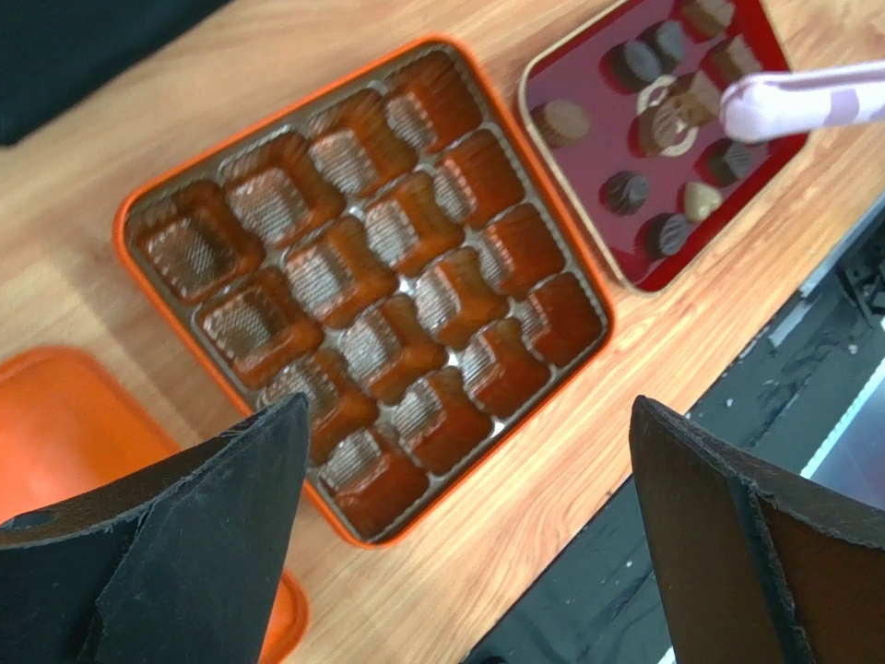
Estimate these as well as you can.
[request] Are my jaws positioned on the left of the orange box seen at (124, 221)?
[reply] Nope.
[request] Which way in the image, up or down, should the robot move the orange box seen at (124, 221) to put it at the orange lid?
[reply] Down.
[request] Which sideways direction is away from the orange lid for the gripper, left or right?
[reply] Right.
